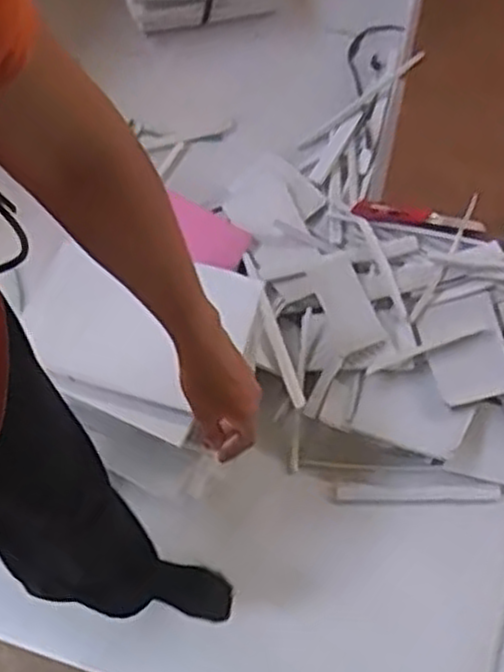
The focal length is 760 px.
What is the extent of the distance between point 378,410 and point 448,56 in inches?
28.18

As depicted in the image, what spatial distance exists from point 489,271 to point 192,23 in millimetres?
690

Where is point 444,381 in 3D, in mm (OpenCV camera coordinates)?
(305, 78, 1248)

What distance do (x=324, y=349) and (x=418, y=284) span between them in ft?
0.616

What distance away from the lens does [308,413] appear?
1229 mm

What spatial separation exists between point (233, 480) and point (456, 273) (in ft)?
1.628

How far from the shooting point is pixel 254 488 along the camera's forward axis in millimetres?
1225

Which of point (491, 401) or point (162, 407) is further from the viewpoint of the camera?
point (491, 401)

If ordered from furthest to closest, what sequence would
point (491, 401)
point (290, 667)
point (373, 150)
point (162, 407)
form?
point (373, 150) > point (491, 401) > point (290, 667) > point (162, 407)

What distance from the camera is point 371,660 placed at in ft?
3.741

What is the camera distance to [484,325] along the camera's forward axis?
1.280 m

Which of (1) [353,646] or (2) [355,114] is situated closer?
(1) [353,646]

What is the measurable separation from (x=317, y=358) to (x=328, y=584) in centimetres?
36.5

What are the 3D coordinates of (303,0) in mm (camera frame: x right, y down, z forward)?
(88, -606, 1506)

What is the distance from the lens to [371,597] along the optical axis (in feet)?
3.878

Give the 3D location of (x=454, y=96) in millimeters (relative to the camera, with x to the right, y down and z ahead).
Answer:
(365, -428, 1504)

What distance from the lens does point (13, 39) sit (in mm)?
292

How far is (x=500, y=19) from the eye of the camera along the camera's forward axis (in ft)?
5.044

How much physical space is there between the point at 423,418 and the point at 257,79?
685 mm

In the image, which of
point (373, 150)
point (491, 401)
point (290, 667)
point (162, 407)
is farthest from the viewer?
point (373, 150)

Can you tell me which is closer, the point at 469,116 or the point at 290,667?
the point at 290,667

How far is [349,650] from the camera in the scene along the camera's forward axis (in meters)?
1.145

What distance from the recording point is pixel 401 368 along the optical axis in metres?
1.252
